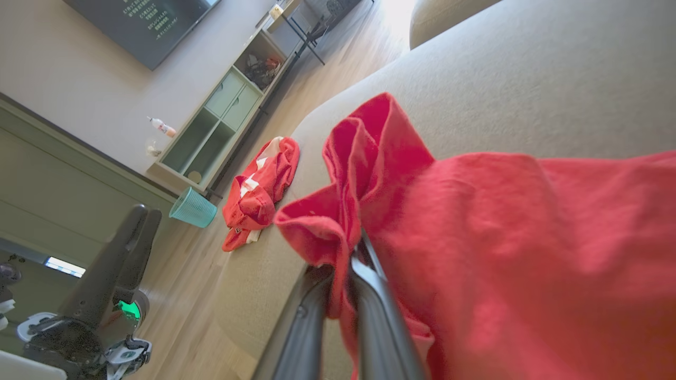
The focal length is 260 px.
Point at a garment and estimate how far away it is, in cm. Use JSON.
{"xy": [259, 186], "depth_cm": 42.0}
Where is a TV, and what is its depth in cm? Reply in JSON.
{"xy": [146, 24], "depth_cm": 194.6}
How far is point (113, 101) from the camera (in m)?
1.885
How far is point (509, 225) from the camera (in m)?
0.134
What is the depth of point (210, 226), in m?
1.942
